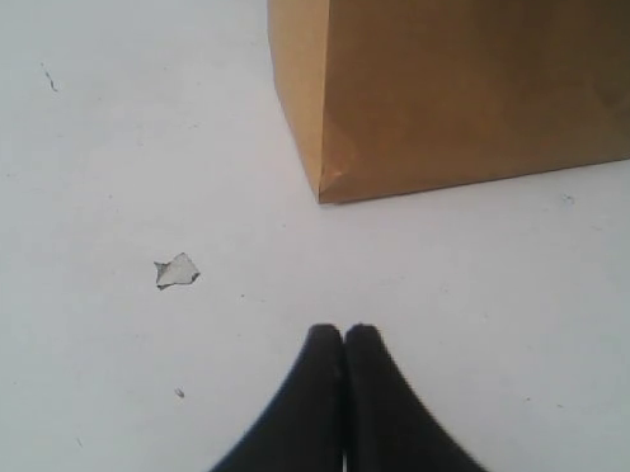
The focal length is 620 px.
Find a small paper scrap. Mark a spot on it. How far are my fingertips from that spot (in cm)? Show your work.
Where the fingertips would meet: pixel (343, 370), depth ≈ 12.0 cm
Small paper scrap: pixel (178, 272), depth ≈ 30.6 cm
Forward = object depth - fingertip depth = 30.6 - 12.0 = 18.6 cm
Right of the fingertips ≈ -7.8 cm
Down from the fingertips ≈ 0.1 cm
Distance = √(forward² + right² + down²) = √(18.6² + (-7.8)² + 0.1²) = 20.2 cm
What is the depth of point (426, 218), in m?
0.340
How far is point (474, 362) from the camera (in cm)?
27.0
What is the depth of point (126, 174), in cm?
36.1
